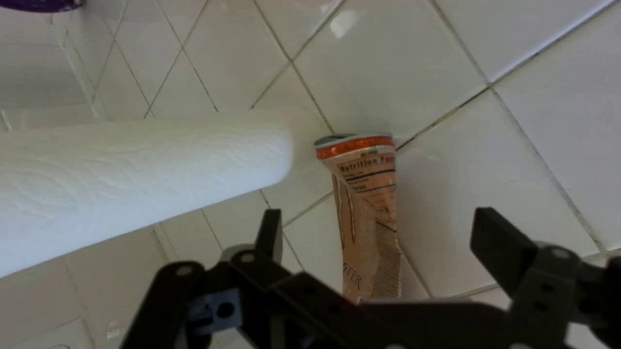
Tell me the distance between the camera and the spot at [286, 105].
Around 31.5 centimeters
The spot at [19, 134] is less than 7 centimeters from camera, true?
No
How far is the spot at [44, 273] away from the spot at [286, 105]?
Around 36.6 centimeters
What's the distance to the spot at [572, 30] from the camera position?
Around 18.3 centimeters
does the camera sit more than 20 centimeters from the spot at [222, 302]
No
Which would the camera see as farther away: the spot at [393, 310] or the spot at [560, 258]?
The spot at [560, 258]
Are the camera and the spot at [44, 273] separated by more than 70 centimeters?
No
